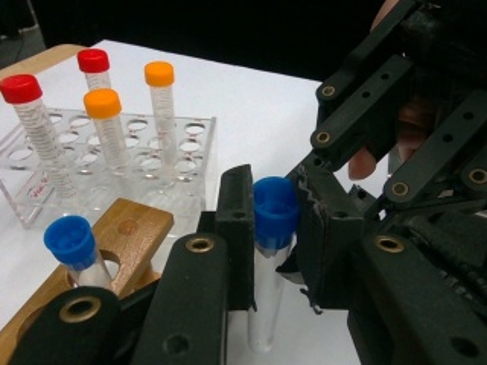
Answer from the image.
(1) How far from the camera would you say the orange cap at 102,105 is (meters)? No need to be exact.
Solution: I'd say 0.20 m.
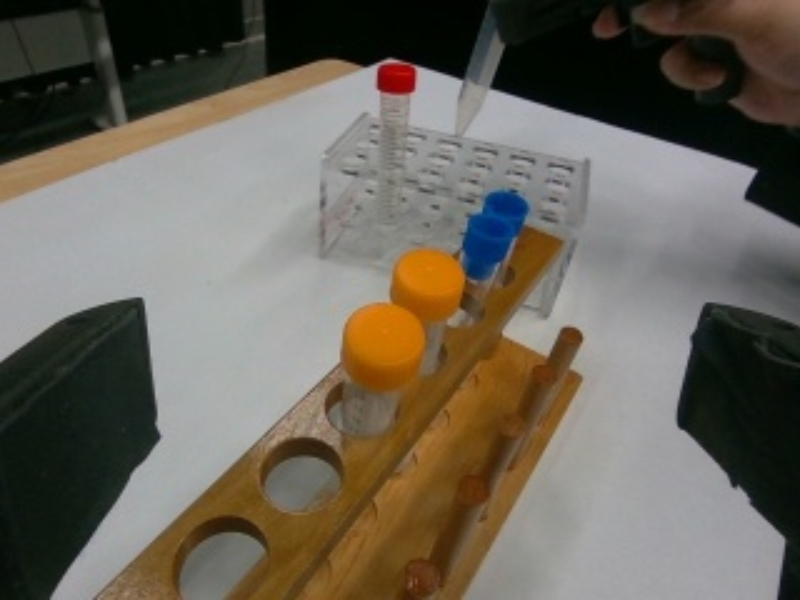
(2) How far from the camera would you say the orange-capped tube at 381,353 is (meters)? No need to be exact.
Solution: I'd say 0.13 m.
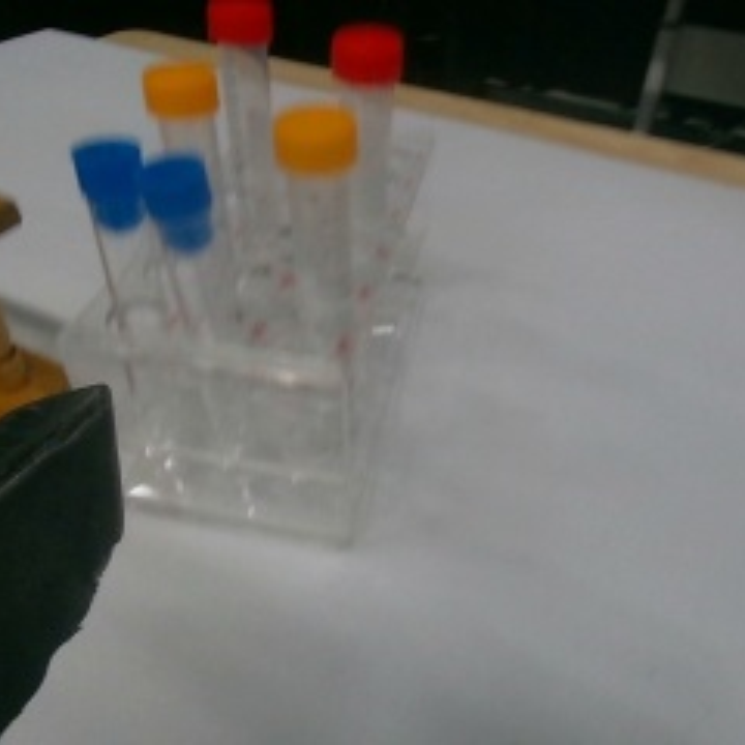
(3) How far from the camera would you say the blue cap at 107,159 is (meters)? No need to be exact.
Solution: I'd say 0.16 m.
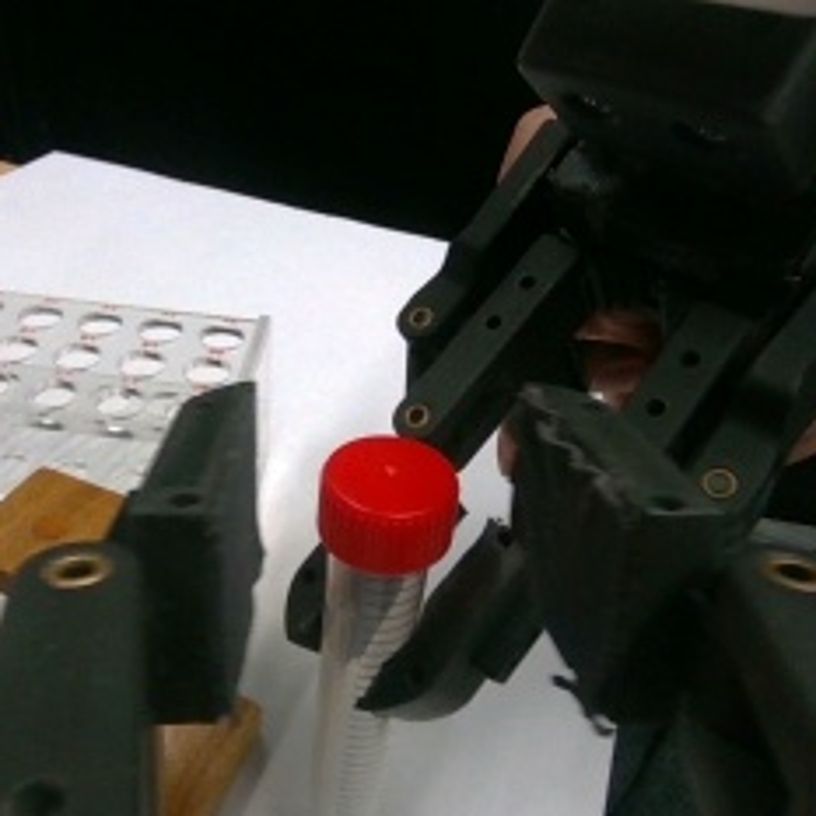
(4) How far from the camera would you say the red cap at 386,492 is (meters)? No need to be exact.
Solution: I'd say 0.11 m.
